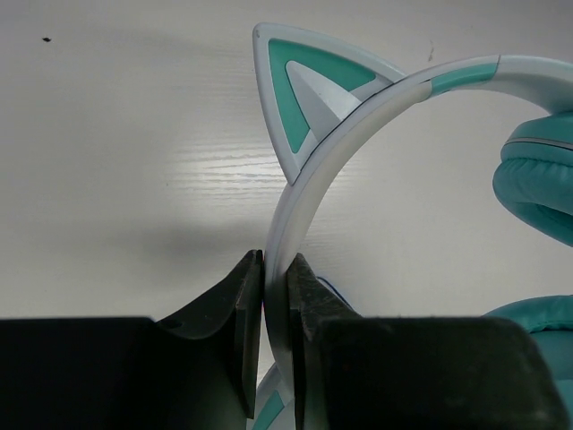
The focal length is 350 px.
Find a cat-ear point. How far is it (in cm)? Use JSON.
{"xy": [309, 98], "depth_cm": 11.8}
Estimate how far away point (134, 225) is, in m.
0.26
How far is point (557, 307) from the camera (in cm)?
16.7
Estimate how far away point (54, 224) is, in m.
0.24
